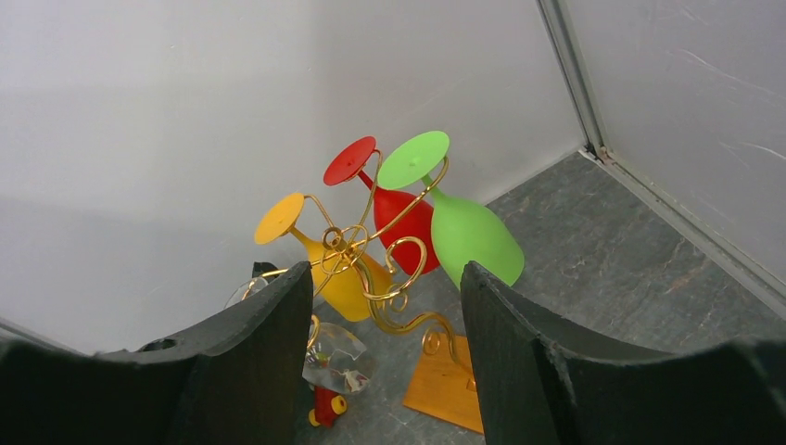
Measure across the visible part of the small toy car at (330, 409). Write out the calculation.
Physical size ~ 5.0 cm
Opposite edges: (314, 406), (343, 412)
Size in the image = sqrt((343 - 314)**2 + (412 - 406)**2) = 30 px
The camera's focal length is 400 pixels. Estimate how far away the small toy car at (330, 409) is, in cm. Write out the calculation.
Distance from the camera = focal length * physical size / size in the image = 400 * 5.0 / 30 = 66.7 cm
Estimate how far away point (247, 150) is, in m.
0.689
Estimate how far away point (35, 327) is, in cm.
84.7
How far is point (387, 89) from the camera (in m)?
0.661
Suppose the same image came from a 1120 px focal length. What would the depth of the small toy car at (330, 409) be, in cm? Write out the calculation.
Distance from the camera = focal length * physical size / size in the image = 1120 * 5.0 / 30 = 186.7 cm
